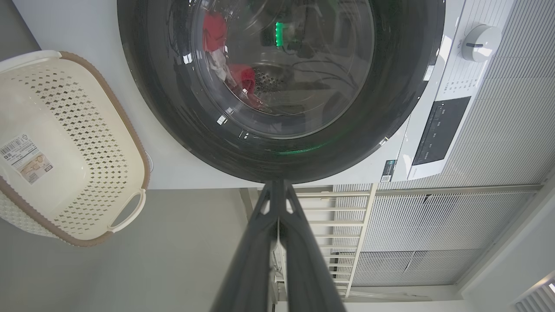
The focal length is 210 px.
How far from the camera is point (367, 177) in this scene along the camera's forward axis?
0.491 metres

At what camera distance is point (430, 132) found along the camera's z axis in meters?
0.430

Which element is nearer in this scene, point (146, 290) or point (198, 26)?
point (198, 26)

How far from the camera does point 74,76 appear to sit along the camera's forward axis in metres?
0.344

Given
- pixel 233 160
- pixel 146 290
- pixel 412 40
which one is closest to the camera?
pixel 412 40

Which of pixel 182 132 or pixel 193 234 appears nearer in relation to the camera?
pixel 182 132

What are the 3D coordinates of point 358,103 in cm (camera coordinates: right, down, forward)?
(14.0, -8.4, 37.0)

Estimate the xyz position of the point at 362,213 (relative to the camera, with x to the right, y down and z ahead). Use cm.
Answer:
(63.0, 47.3, 159.4)

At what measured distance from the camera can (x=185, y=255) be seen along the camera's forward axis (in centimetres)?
83.4

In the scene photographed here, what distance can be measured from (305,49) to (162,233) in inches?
28.63

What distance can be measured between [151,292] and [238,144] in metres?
0.596

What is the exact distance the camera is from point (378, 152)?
45.0 cm

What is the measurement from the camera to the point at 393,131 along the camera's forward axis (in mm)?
368

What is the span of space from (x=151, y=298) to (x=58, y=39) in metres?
0.719

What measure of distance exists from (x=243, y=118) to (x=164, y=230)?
558mm

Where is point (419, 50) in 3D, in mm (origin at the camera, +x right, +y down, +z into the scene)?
(200, -144, 293)

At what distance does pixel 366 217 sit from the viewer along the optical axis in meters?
1.543

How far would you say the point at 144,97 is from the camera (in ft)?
1.165

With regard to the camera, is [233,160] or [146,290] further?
[146,290]

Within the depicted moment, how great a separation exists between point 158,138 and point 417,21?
508mm

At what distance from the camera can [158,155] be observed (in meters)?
0.482

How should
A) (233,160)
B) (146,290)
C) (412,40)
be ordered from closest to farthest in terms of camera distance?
(412,40) < (233,160) < (146,290)

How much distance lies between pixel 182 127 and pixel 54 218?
0.947ft
